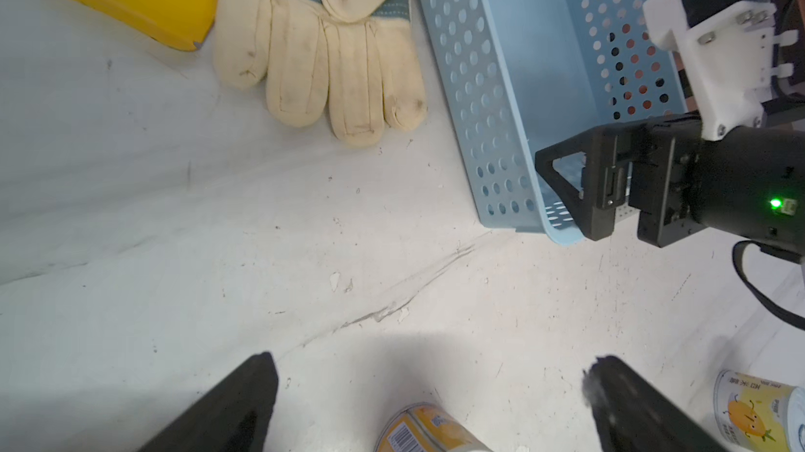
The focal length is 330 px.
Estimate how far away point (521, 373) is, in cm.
27.3
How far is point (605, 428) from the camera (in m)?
0.091
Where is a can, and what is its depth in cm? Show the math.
Pixel: (764, 412)
Edges: (756, 451), (782, 383)
Size in pixels = sqrt((782 - 756)**2 + (451 - 383)**2) = 73 px
Actual size ~ 7.4 cm
Distance = focal length * actual size / size in pixels = 330 * 7.4 / 73 = 33.5 cm
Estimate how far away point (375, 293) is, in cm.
23.4
